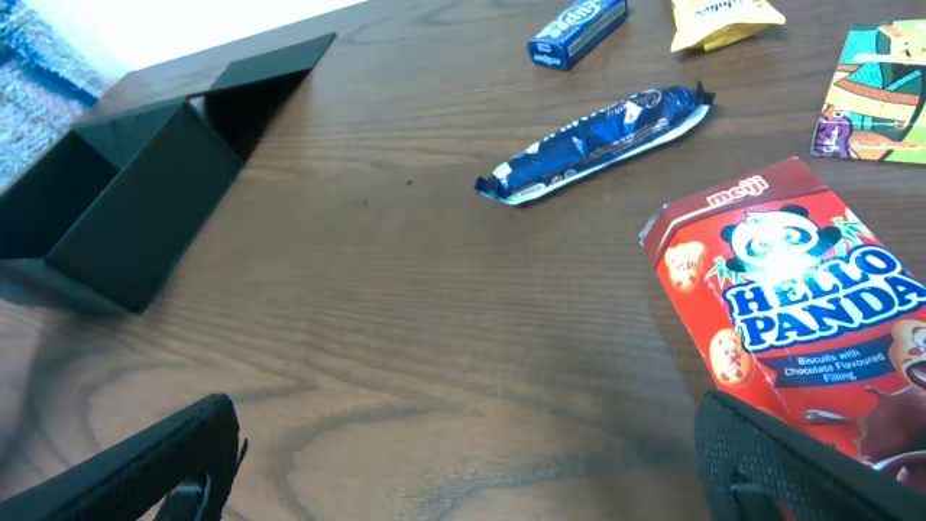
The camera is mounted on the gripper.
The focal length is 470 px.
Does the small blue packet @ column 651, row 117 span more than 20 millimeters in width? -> Yes
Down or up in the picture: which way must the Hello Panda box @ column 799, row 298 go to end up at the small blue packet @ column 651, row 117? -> Up
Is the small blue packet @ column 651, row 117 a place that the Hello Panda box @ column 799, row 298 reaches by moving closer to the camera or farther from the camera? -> Farther
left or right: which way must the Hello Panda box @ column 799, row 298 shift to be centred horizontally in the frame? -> Left
